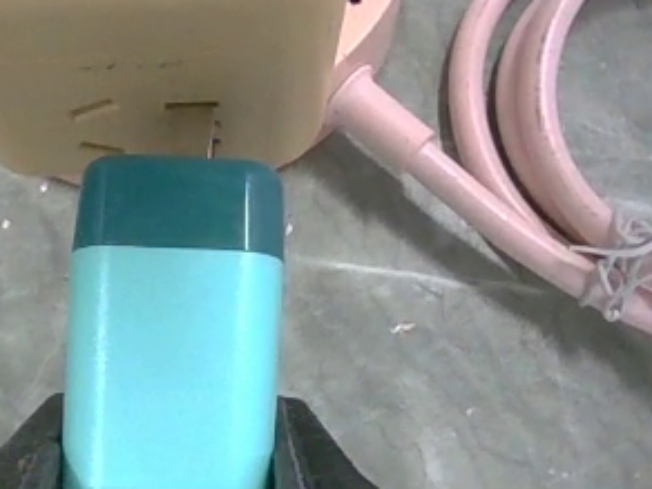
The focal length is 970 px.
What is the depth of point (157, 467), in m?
0.11
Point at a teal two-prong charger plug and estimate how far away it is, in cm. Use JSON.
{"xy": [173, 347], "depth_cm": 11.7}
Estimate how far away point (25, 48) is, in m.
0.12
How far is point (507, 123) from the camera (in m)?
0.19
